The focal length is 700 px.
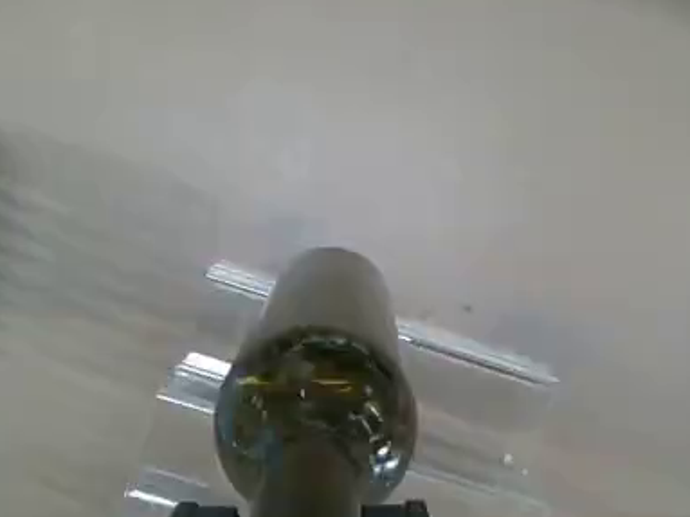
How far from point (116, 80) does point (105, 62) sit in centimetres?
1.5

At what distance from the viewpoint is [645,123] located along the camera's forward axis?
56.3cm

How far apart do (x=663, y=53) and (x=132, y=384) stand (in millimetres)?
496

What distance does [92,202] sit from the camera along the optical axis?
0.542 metres

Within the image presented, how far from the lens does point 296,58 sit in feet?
1.795

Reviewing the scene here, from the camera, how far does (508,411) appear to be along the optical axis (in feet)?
1.852

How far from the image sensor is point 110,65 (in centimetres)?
54.0

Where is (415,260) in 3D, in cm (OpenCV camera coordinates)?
(5.6, 0.2, 55.6)

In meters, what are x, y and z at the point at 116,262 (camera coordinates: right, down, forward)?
(-0.178, 0.004, 0.544)

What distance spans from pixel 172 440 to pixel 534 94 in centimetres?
39.7

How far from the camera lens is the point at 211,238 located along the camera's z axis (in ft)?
1.797

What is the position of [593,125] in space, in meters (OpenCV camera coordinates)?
(0.197, -0.105, 0.561)

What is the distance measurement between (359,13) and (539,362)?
31.0cm

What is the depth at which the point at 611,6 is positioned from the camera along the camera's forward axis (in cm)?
55.8

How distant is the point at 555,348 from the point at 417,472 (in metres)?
0.153

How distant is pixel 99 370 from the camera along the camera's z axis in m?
0.546

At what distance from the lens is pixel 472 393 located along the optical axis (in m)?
0.562

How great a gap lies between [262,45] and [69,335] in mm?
270
